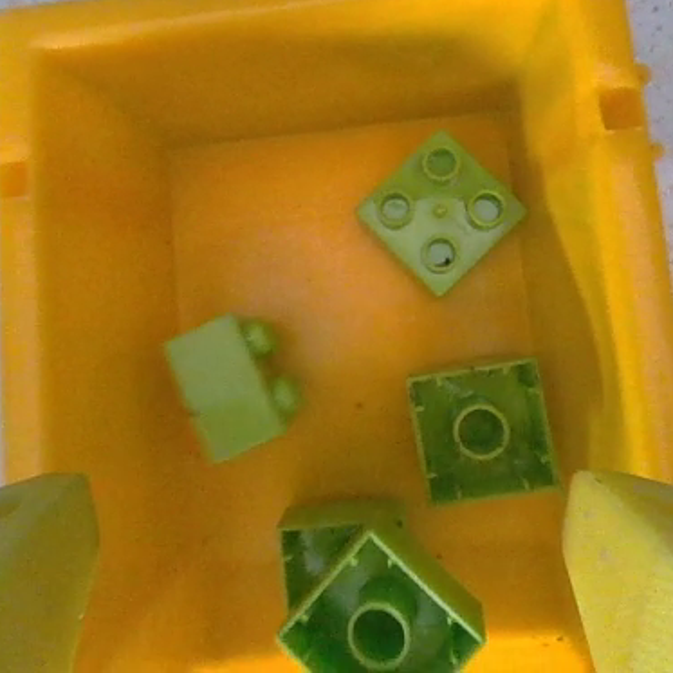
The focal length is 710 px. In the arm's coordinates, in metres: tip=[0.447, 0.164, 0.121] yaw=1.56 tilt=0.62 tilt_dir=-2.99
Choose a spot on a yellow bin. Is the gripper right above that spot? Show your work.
Yellow bin: at (278, 42)
Spot straight below the gripper: (370, 430)
Error right in the image ≈ -0.013 m
Error up in the image ≈ 0.081 m
Image right, in the arm's axes = (cos(yaw), sin(yaw)) = (cos(1.56), sin(1.56)) = (0.011, 1.000)
Image up, in the arm's axes = (-sin(yaw), cos(yaw)) = (-1.000, 0.011)
Move = error right · image right + error up · image up = -0.013 · (0.011, 1.000) + 0.081 · (-1.000, 0.011) = (-0.081, -0.012) m
Goal = tip + move = (0.447, 0.164) + (-0.081, -0.012) = (0.366, 0.152) m
Distance to move = √((-0.081)² + (-0.012)²) = 0.082 m
Lined up (within 0.02 m)? 0.082 ≥ 0.02, so no
